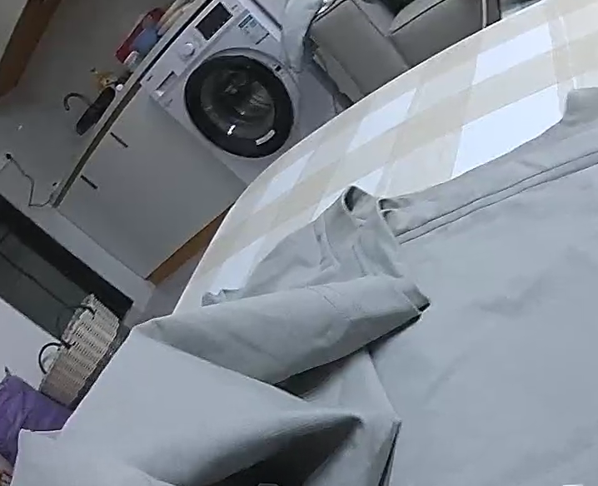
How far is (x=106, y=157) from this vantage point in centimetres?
275.6

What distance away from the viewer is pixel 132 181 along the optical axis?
2823 millimetres

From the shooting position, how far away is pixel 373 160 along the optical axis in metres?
0.439

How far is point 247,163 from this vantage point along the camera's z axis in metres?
2.379

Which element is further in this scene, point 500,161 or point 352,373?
point 500,161

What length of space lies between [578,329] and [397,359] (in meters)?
0.082

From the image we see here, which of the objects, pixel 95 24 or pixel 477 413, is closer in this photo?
pixel 477 413

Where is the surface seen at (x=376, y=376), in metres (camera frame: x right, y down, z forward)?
(0.033, 0.057, 0.209)

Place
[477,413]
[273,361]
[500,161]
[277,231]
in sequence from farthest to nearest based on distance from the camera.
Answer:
1. [277,231]
2. [500,161]
3. [273,361]
4. [477,413]

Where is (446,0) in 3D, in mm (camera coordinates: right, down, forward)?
(403, -790, 1433)

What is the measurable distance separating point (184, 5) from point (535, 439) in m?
2.378

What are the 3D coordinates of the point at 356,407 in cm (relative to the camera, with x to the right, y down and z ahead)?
(2.2, 6.7, 19.8)

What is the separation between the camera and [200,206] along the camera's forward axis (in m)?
2.814

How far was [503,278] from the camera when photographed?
0.204 metres

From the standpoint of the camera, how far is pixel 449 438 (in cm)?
16.2

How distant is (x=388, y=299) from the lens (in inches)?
8.92

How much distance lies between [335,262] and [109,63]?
117.72 inches

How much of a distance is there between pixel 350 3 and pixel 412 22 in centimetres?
21.4

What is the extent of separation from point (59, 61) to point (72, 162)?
68.3 centimetres

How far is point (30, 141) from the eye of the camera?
10.057 feet

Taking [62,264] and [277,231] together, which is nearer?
[277,231]

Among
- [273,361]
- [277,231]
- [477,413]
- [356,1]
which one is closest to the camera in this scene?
[477,413]

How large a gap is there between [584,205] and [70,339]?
1796 mm
